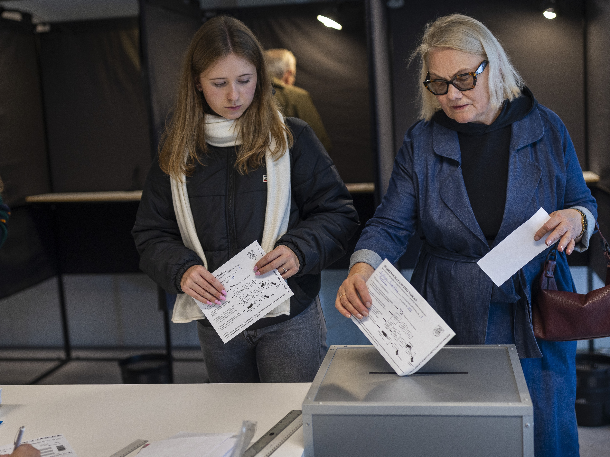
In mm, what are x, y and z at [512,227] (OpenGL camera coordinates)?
(501, 3, -1652)

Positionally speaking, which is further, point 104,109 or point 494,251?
point 104,109

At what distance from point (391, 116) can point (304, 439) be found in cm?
296

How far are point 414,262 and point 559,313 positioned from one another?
2.28 metres

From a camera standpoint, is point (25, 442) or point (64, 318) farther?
point (64, 318)

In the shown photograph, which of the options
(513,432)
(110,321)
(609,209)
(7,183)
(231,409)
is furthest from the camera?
(110,321)

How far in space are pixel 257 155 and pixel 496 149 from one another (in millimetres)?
608

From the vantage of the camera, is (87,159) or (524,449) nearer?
(524,449)

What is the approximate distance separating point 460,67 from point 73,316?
387cm

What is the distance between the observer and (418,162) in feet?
5.74

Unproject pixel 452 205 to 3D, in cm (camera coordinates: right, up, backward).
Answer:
(37, 6, -168)

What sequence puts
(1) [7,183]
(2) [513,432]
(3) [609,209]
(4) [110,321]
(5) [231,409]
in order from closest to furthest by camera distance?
1. (2) [513,432]
2. (5) [231,409]
3. (3) [609,209]
4. (1) [7,183]
5. (4) [110,321]

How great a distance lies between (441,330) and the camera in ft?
4.34

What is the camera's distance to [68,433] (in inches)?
55.3

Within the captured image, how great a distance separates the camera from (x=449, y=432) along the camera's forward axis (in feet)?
4.05

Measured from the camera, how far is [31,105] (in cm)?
422

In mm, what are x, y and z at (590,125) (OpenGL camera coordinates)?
(1540, 555, -3716)

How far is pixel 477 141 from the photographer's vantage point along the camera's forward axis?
1.73 meters

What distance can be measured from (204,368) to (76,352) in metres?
1.10

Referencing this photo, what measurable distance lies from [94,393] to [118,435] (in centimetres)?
27

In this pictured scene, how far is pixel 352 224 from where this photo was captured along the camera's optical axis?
188cm

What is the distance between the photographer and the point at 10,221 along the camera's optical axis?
3.79 meters

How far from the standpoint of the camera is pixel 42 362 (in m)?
4.51
